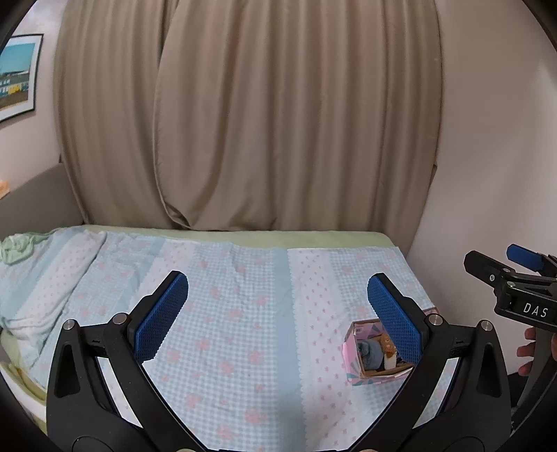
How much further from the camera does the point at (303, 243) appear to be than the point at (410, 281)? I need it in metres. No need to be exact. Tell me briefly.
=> Around 0.27 metres deeper.
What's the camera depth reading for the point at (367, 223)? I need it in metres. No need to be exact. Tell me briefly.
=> The depth is 1.08 metres.
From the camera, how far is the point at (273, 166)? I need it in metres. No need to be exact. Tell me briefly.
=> That's 0.97 metres.
